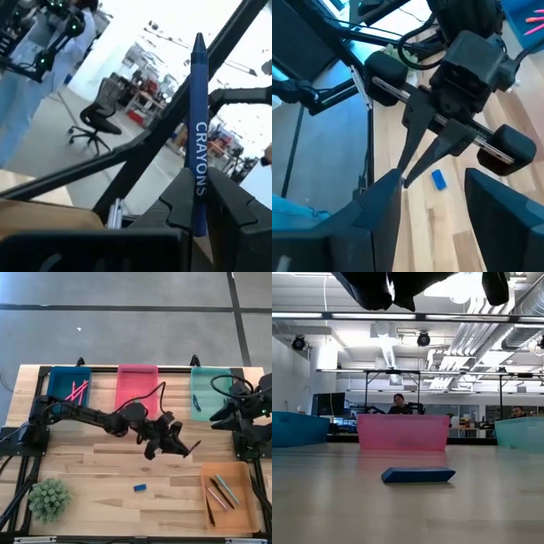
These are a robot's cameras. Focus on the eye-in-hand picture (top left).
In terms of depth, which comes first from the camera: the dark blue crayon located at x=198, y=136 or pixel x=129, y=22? It looks like the dark blue crayon located at x=198, y=136 is nearer.
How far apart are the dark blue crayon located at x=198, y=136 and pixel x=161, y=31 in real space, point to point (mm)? About 5282mm apart.
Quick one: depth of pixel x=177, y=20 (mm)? About 4860mm from the camera.
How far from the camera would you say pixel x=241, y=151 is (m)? 3.93m.
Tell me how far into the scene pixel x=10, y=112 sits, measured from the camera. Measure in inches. The depth is 79in.
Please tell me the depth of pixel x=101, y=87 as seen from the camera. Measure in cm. About 367cm.
